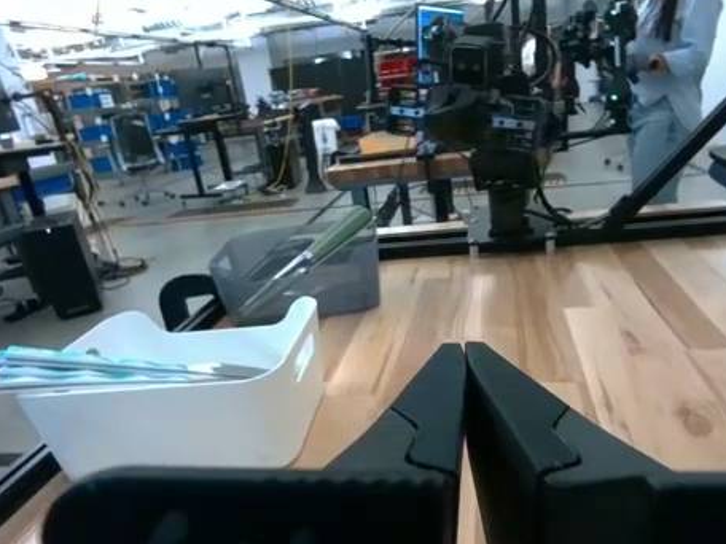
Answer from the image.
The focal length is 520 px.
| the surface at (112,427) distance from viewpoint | 37 cm |
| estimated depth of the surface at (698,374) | 38 cm |
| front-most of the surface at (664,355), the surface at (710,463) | the surface at (710,463) |
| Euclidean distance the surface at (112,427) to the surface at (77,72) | 496 cm |
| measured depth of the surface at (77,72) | 449 cm |
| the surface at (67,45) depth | 445 cm |
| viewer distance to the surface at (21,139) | 390 cm |
